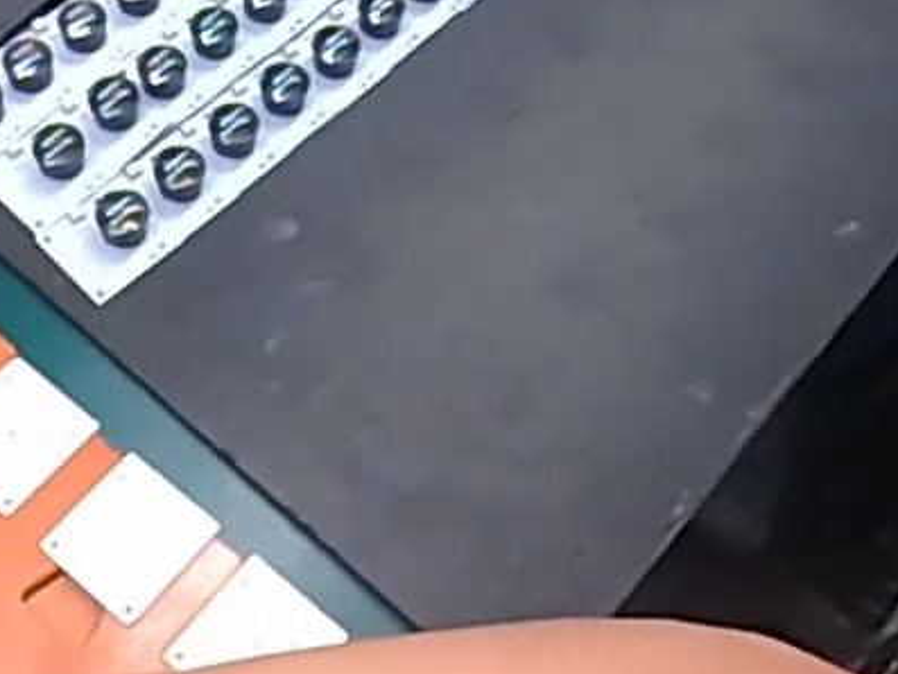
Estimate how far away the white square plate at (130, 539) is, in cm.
47.7
